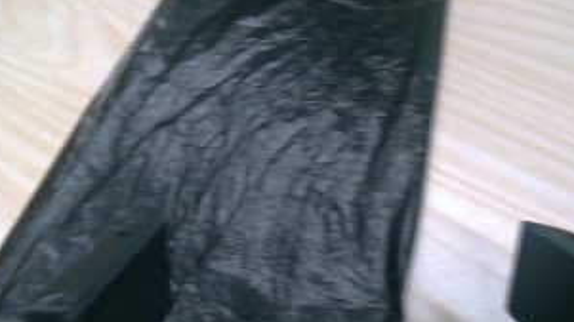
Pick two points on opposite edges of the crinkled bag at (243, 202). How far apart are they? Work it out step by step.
Actual size ≈ 12.2 cm
Edges: (48, 177), (417, 225)
Size in pixels = √((417 - 48)² + (225 - 177)²) = 372 px
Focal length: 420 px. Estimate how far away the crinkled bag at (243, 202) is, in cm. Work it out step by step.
Distance from the camera = focal length · actual size / size in pixels = 420 · 12.2 / 372 = 13.8 cm
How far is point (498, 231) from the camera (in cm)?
12.6
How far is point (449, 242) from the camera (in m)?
0.125
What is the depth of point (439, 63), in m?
0.158
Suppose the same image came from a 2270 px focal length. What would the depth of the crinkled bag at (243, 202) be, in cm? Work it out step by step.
Distance from the camera = focal length · actual size / size in pixels = 2270 · 12.2 / 372 = 74.4 cm
